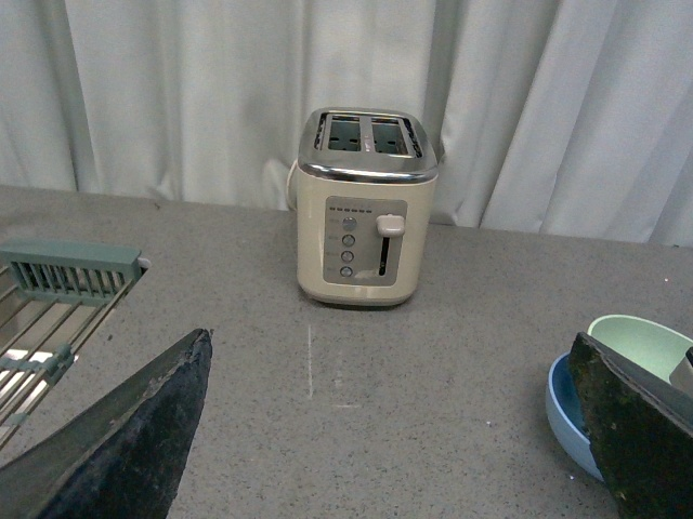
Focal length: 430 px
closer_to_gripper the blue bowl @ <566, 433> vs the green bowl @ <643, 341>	the blue bowl
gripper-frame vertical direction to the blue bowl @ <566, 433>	down
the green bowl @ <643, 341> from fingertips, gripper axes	289 mm right, 213 mm down and 255 mm forward
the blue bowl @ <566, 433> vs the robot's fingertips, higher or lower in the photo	lower
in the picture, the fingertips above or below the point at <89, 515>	above
